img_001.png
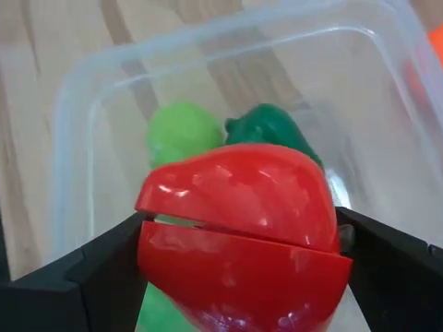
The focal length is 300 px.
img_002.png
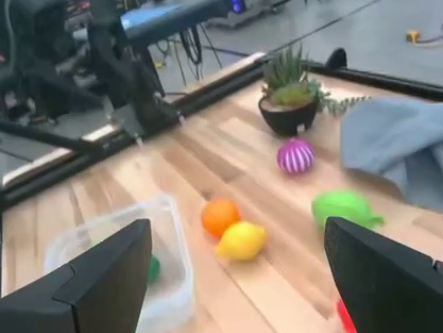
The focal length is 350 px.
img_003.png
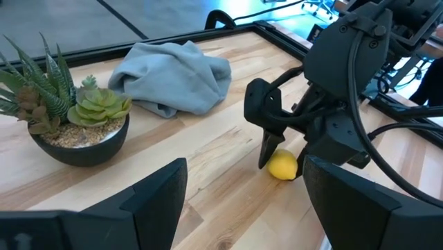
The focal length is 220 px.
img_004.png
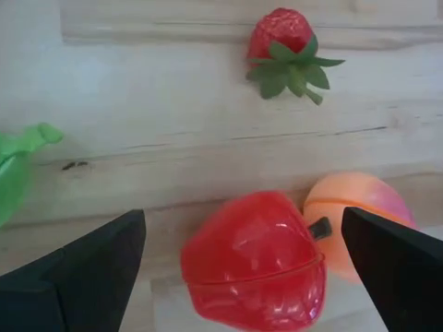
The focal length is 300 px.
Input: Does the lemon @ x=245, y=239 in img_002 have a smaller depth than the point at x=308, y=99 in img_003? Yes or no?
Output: No
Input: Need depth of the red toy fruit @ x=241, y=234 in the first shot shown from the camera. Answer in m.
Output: 0.076 metres
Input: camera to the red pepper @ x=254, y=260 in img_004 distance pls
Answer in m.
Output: 0.106 metres
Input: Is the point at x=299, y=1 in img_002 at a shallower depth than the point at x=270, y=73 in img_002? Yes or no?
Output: No
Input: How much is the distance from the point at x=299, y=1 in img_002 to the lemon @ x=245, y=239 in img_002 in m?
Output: 5.334 metres
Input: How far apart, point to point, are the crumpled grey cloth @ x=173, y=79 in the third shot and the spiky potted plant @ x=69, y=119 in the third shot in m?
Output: 0.172 metres
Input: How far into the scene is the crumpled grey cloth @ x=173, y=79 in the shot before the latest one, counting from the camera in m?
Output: 0.375 metres
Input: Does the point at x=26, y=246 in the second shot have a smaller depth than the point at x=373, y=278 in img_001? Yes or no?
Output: No
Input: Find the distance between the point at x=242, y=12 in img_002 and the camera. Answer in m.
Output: 4.882 metres
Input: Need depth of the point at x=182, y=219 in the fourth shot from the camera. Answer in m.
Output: 0.149 metres
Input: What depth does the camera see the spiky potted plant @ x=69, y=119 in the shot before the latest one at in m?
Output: 0.242 metres
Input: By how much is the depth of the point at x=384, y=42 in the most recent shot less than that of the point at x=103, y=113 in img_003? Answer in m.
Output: 0.074 metres
